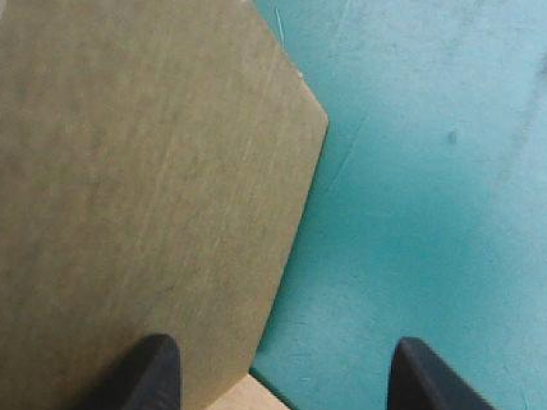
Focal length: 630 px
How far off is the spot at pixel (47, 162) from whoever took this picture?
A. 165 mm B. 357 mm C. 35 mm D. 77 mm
D. 77 mm
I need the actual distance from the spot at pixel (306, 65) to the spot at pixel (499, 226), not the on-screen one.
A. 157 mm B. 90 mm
B. 90 mm
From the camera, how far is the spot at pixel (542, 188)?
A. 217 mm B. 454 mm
A. 217 mm
